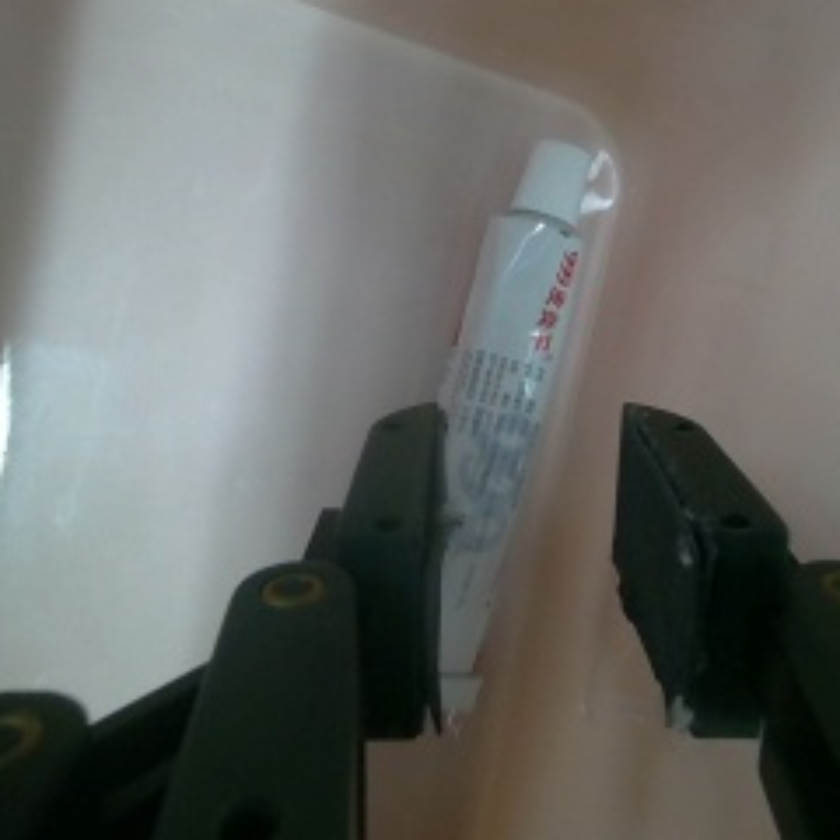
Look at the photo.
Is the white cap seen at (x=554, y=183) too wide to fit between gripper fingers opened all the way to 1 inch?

no

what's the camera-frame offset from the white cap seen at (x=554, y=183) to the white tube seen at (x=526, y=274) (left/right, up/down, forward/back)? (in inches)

left by 0.3 inches, down by 0.8 inches, back by 0.1 inches

